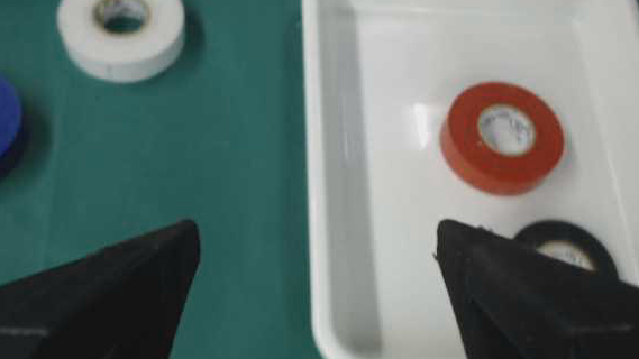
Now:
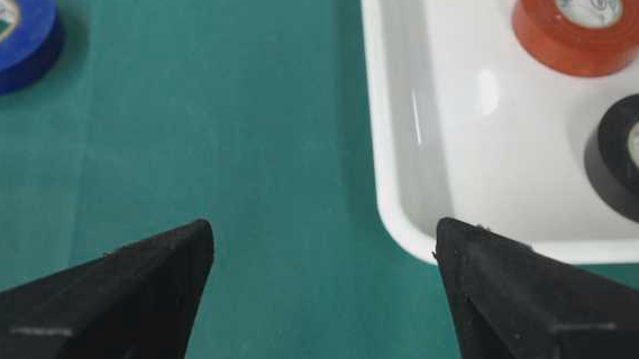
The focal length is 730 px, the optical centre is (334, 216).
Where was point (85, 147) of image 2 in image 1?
[47, 247]
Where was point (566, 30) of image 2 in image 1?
[486, 156]
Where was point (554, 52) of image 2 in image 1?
[475, 173]
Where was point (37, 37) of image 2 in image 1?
[4, 140]
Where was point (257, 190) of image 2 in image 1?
[205, 295]
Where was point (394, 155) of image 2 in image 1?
[329, 281]
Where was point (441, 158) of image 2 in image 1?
[371, 269]
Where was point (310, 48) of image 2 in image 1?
[258, 157]
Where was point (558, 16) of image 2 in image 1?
[480, 142]
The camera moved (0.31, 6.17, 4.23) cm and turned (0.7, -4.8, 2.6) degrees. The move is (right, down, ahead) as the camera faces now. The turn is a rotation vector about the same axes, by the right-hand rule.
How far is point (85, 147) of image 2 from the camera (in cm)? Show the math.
In image 1: (47, 247)
Lens distortion: small
Without the rotation = (47, 247) rotated by (-0.7, 4.8, -2.6) degrees = (117, 266)
Disparity in y = 266 - 147 = 119 px
Pixels from centre = 266 - 216 = 50 px
Depth = (focal length · move down - pixels from centre · move ahead) / disparity = (730 · 6.17 - 50 · 4.23) / 119 = (4504.1 - 211.5) / 119 = 4292.6 / 119 = 36.1 cm
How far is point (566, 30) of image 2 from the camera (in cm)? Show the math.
In image 1: (486, 156)
Lens distortion: small
Without the rotation = (486, 156) rotated by (-0.7, 4.8, -2.6) degrees = (548, 155)
Disparity in y = 155 - 30 = 125 px
Pixels from centre = 155 - 216 = -61 px
Depth = (focal length · move down - pixels from centre · move ahead) / disparity = (730 · 6.17 - (-61) · 4.23) / 125 = (4504.1 - (-258.03)) / 125 = 4762.13 / 125 = 38.1 cm
